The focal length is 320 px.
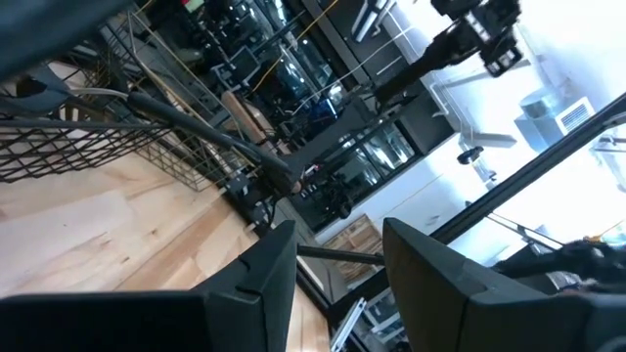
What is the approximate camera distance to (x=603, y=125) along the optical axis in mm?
745

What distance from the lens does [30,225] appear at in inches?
10.81

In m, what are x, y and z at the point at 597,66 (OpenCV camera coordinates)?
(2.307, -0.926, 2.559)

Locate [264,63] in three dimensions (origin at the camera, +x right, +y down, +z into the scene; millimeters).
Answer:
(-757, -1743, 4738)

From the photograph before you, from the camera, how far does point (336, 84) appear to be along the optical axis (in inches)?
198.06

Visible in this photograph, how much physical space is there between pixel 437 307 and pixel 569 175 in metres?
4.17

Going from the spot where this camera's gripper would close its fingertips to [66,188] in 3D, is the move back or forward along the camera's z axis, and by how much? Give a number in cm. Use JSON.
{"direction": "forward", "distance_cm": 22.7}

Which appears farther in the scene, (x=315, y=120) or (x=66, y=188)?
(x=315, y=120)

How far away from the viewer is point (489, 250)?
414.2 centimetres

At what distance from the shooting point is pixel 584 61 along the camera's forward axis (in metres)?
2.64

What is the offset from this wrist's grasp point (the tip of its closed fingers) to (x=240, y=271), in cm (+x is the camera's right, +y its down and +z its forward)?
(-2.6, 0.1, -4.1)

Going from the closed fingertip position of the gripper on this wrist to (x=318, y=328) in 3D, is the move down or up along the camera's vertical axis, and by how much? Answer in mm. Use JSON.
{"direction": "down", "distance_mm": 316}

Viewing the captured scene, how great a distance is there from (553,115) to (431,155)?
102.67 inches

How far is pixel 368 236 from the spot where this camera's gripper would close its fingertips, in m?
5.67

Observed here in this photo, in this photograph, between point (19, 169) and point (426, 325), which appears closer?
point (426, 325)

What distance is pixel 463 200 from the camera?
17.152ft

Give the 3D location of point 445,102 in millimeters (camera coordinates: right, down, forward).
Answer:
(2145, -1266, 5180)

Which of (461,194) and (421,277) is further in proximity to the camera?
(461,194)

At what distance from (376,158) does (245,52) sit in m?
2.66

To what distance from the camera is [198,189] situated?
2.074 ft

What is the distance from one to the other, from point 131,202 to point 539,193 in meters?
4.20

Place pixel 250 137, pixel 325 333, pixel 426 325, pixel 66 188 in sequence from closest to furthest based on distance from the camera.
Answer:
pixel 426 325
pixel 66 188
pixel 325 333
pixel 250 137

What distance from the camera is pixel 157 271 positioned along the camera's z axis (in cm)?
37.8

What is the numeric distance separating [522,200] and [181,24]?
5095 millimetres

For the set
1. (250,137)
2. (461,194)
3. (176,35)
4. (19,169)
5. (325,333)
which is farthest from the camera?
(461,194)

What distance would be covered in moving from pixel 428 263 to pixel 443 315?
0.01 meters

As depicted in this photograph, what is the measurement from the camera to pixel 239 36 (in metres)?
4.55
